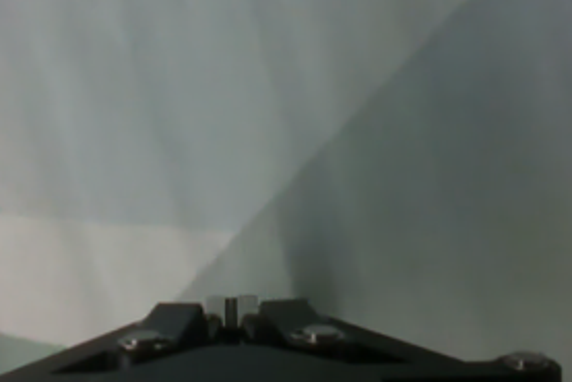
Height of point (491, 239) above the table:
0.0 centimeters
